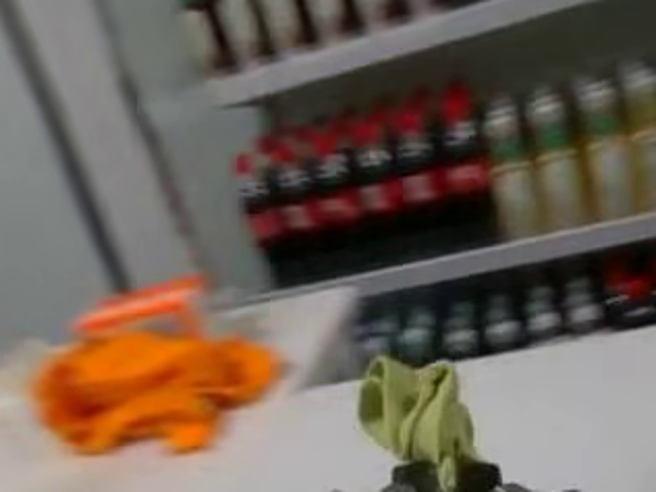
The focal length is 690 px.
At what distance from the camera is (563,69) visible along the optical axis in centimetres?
127.2

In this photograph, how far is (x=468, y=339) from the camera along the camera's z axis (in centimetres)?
114.6

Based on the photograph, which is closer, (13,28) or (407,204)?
(407,204)

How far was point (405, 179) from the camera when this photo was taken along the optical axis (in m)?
1.095

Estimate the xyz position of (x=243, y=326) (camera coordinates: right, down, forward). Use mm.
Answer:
(-106, 106, 899)

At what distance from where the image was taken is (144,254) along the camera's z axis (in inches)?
75.31

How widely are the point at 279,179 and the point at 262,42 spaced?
0.698ft

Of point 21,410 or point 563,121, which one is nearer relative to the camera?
point 21,410

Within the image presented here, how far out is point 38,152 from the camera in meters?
1.901

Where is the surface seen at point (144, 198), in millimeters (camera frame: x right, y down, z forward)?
(-469, -119, 1855)

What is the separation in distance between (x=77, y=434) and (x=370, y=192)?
58.9cm

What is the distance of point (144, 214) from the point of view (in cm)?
187.2

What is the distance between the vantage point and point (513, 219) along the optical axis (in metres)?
1.071

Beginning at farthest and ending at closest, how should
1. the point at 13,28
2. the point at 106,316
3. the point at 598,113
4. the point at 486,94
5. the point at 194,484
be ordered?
1. the point at 13,28
2. the point at 486,94
3. the point at 598,113
4. the point at 106,316
5. the point at 194,484

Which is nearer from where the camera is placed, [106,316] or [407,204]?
[106,316]

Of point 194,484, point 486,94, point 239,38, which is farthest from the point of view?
point 486,94

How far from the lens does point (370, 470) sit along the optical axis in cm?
50.3

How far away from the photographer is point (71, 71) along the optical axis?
1.810 meters

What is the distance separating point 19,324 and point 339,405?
174.4 cm

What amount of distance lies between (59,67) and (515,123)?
4.084 ft

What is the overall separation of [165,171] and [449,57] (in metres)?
0.583

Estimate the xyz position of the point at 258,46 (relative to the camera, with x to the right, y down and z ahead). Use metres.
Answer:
(-0.104, -0.308, 1.116)

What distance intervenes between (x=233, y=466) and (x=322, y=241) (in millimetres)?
623
